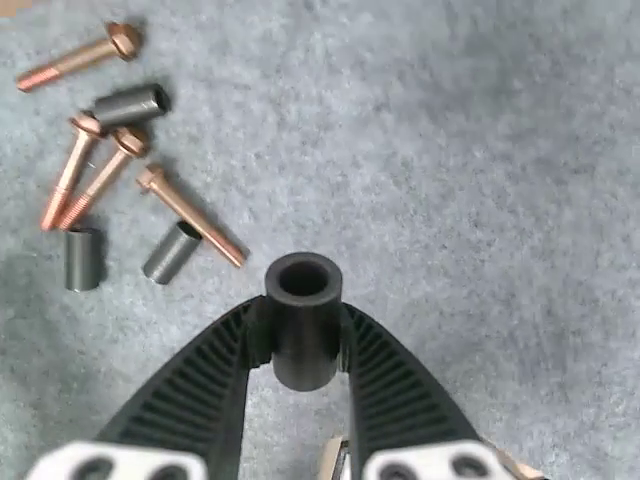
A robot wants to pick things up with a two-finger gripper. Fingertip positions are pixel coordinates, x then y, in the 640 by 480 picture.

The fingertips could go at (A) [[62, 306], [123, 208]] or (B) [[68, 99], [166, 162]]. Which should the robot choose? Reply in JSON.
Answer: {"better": "A", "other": "blocked"}

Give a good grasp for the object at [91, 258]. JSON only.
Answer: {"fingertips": [[48, 148], [117, 218]]}

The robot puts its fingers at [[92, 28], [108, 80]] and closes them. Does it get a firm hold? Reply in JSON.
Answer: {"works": true}

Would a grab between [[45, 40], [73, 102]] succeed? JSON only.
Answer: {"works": true}

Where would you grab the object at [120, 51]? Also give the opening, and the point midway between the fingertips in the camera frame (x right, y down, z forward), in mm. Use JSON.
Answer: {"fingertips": [[72, 33], [88, 91]], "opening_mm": 32, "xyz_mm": [-137, -98, 248]}

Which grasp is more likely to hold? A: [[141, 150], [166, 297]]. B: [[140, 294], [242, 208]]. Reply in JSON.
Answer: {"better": "B", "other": "blocked"}

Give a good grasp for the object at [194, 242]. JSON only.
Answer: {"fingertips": [[127, 290], [224, 182]]}

